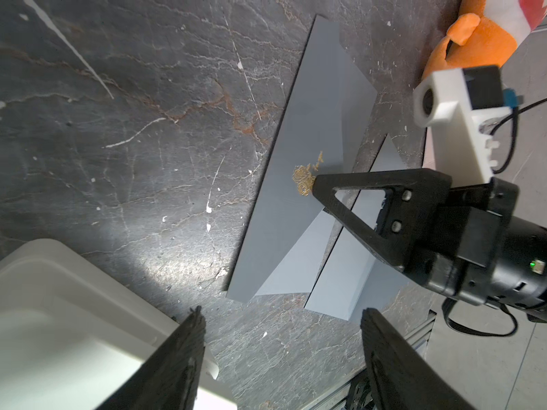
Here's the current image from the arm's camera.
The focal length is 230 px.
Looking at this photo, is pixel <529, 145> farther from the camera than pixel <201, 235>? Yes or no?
Yes
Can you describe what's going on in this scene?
A black robot arm with a gripper reaches in from the right over a dark, marble-patterned surface, where a grey paper plane-like shape with a gold mark lies. A white container sits at the lower left, and an orange object shows at the top right. Two black ridged gripper fingers are visible along the bottom edge.
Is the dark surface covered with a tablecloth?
No, the dark marble-patterned surface is bare apart from the things resting on it.
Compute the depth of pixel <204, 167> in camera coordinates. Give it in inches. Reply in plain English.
The distance between the lens and pixel <204, 167> is 6 in.
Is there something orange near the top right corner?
Yes, part of a bright orange object is visible in the top right corner.
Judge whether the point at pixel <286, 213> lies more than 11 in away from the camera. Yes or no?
No
